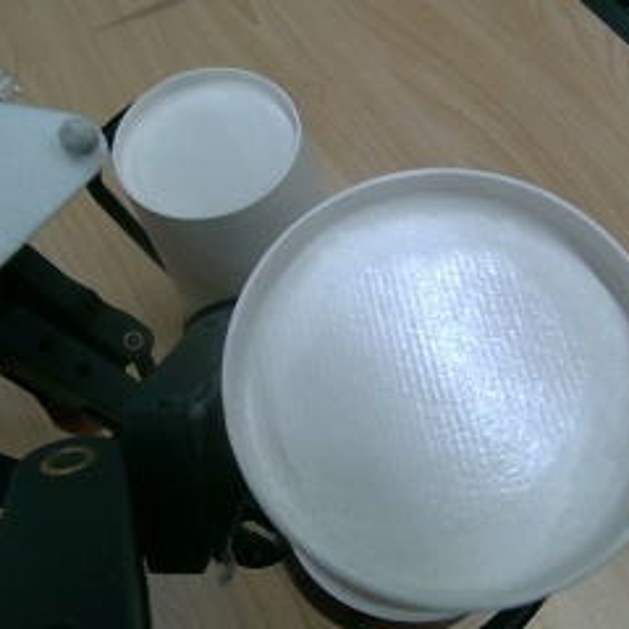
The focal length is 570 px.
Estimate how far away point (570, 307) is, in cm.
7.9
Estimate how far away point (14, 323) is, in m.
0.13
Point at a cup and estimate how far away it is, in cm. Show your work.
Pixel: (216, 169)
Endpoints: (138, 218), (302, 136)
Size in the image = sqrt((302 - 138)^2 + (218 - 136)^2) = 183 px
Real size: about 5.3 cm
Depth = focal length * real size / size in the image = 570 * 5.3 / 183 = 16.5 cm
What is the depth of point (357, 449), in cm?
7.4
